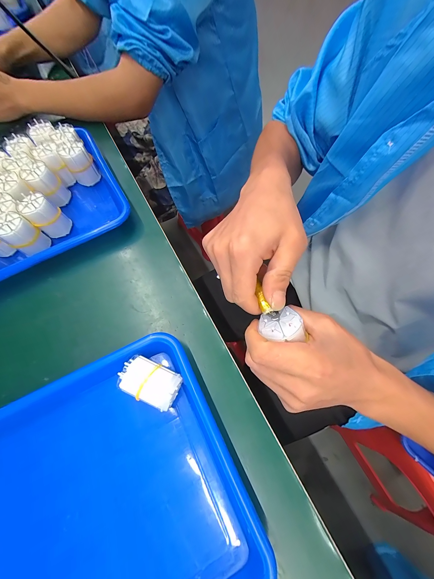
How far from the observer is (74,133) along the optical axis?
13.97 inches

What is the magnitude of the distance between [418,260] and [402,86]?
0.166 meters

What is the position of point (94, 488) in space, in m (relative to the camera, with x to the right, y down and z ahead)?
(-0.127, 0.206, 0.232)

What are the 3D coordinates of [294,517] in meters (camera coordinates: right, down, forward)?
(0.075, 0.219, 0.215)

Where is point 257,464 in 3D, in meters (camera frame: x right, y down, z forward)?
(0.042, 0.179, 0.229)

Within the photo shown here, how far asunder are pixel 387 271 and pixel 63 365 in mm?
432

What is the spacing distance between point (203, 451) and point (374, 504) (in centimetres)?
95.8

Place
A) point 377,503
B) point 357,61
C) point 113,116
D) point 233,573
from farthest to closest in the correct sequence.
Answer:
1. point 377,503
2. point 113,116
3. point 357,61
4. point 233,573

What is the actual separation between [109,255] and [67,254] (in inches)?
2.33

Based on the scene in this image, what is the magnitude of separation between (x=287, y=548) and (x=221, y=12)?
796 millimetres

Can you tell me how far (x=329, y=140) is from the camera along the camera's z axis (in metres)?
0.284

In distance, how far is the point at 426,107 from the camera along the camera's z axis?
17.3 cm

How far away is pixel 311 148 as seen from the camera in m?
0.316

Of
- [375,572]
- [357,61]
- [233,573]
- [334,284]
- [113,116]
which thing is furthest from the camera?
[375,572]

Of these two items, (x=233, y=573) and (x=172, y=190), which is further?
(x=172, y=190)

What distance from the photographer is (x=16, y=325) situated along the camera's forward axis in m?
0.302

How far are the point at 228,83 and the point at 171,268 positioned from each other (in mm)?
516

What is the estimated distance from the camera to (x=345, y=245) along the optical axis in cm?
33.7

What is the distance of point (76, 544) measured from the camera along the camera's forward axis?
0.216 meters

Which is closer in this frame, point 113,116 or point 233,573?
point 233,573

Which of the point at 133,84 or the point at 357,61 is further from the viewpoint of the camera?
the point at 133,84

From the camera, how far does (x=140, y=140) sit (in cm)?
73.8

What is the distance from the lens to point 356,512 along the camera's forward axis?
76.3 cm
